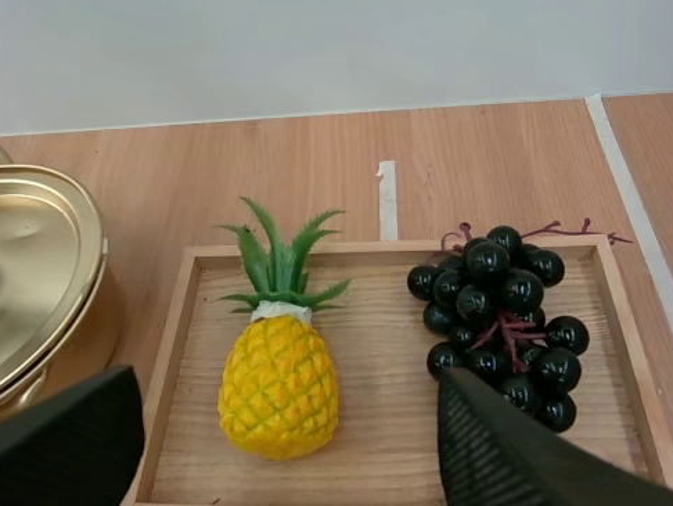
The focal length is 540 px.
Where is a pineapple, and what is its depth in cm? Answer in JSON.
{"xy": [277, 405], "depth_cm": 23.5}
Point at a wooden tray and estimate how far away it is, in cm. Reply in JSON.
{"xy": [371, 483], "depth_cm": 26.6}
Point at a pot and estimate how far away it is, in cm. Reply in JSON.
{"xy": [21, 329], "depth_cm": 26.4}
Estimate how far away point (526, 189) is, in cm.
37.8
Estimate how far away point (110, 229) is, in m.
0.39
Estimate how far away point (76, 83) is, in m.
0.42
